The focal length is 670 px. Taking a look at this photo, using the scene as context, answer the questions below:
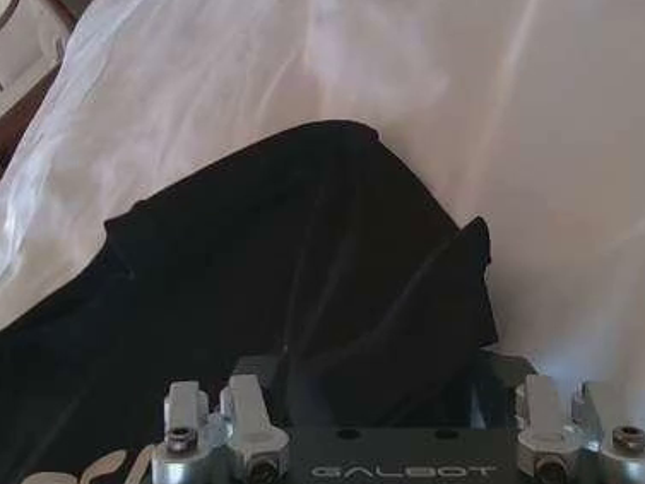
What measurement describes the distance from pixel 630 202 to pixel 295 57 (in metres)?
0.317

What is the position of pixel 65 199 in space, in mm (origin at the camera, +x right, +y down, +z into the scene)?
(-255, -43, 675)

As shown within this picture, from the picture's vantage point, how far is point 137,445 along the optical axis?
35.9 cm

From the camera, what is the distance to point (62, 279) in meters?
0.553

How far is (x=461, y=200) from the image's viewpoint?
29.8 cm

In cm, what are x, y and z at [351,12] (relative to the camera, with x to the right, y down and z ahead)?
(2.1, -16.3, 47.0)

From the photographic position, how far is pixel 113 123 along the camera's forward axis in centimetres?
72.6

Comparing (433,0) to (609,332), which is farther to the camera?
(433,0)

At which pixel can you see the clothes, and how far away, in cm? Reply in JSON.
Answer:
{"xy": [305, 247], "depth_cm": 33.8}

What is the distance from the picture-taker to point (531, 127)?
0.293m

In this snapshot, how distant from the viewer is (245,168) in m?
0.387

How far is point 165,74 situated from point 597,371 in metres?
0.614

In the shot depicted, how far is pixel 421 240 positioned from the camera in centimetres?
28.9

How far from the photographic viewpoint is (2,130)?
1678 millimetres

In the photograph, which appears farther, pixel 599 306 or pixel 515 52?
pixel 515 52

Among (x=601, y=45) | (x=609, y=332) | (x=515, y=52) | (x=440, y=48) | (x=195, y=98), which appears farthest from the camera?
(x=195, y=98)

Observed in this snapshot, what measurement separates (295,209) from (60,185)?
43.2 cm

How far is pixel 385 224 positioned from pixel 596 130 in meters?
0.098
